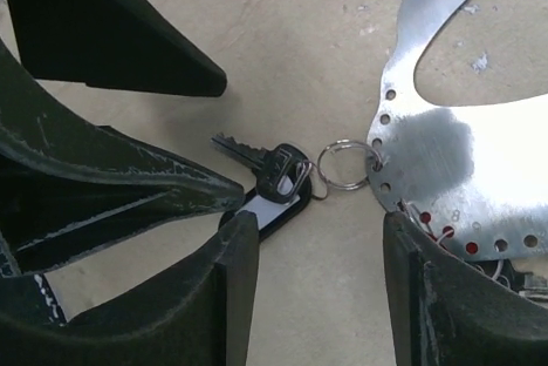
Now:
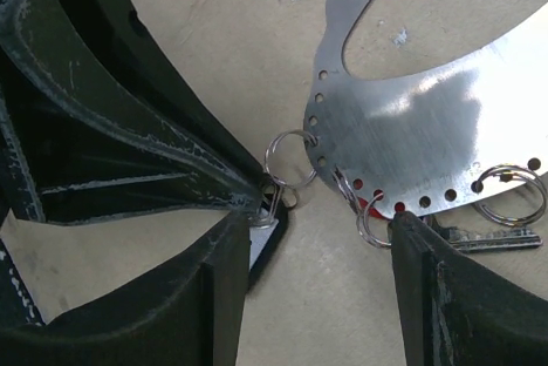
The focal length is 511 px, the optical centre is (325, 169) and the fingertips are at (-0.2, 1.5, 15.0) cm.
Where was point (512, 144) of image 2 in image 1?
out of view
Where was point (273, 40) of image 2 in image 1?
[335, 50]
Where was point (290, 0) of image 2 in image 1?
[357, 9]
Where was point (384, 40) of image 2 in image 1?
[462, 63]
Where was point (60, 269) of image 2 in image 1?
[86, 270]
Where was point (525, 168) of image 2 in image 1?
out of view
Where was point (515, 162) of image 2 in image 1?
out of view
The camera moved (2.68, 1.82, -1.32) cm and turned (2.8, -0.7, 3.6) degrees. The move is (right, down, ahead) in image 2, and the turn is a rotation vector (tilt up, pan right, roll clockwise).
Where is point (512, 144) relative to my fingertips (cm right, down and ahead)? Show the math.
Match in image 1: out of view, so can't triangulate
Estimated depth ≈ 16.9 cm
Right of the camera = (x - centre x) × depth / focal length = (512 - 325) × 16.9 / 511 = 6.2 cm
Down from the camera = (y - centre y) × depth / focal length = (144 - 169) × 16.9 / 511 = -0.8 cm
From the fingertips = (right, down, depth) - fingertips = (6.2, -0.8, 16.9) - (-0.2, 1.5, 15.0) = (6.4, -2.3, 1.9) cm
Between the fingers? no
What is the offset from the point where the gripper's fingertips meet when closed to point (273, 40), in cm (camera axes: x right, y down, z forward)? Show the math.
Match in image 1: (335, 50)
Lens distortion: small
Without the rotation = (335, 50) rotated by (-2.8, 0.7, -3.6) degrees = (334, 75)
Disparity in x = 334 - 273 = 61 px
Pixels from centre = 334 - 325 = 9 px
Depth = (focal length × move right - pixels from centre × move ahead) / disparity = (511 × 2.68 - 9 × (-1.32)) / 61 = (1369.48 - (-11.88)) / 61 = 1381.36 / 61 = 22.6 cm
Right of the camera = (x - centre x) × depth / focal length = (273 - 325) × 22.6 / 511 = -2.3 cm
Down from the camera = (y - centre y) × depth / focal length = (40 - 169) × 22.6 / 511 = -5.7 cm
From the fingertips = (right, down, depth) - fingertips = (-2.3, -5.7, 22.6) - (-0.2, 1.5, 15.0) = (-2.1, -7.2, 7.6) cm
Between the fingers? no
